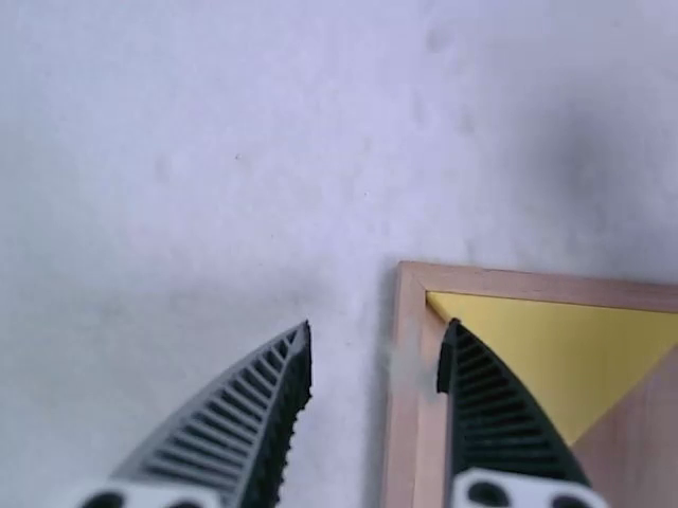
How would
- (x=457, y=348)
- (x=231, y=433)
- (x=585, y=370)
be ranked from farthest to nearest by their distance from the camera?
(x=585, y=370) > (x=457, y=348) > (x=231, y=433)

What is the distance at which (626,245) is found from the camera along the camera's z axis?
0.555 ft

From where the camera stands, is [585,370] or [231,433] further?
[585,370]

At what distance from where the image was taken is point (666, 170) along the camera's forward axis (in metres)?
0.172

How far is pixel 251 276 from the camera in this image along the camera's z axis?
0.536 feet

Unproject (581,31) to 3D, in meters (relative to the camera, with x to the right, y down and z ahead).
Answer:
(0.091, -0.078, 0.174)

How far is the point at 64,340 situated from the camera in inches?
6.28

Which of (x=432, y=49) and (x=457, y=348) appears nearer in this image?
(x=457, y=348)

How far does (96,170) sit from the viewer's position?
0.164 meters

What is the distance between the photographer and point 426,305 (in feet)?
0.527

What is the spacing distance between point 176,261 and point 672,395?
0.562 ft

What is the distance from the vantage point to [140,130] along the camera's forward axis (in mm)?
165

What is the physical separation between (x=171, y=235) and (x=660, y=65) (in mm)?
185

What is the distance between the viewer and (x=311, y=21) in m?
0.171

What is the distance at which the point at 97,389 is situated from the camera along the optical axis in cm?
15.9

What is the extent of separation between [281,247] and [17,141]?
0.315ft

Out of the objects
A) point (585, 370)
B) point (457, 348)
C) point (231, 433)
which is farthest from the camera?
point (585, 370)

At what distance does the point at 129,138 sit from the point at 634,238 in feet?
0.585

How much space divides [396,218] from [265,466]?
0.099m

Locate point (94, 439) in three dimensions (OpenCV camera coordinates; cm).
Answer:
(-7.6, 6.2, 15.8)

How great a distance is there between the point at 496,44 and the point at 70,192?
157 mm

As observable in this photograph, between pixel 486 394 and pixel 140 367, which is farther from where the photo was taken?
pixel 140 367

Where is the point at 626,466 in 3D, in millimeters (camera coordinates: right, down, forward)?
(99, 72, 159)
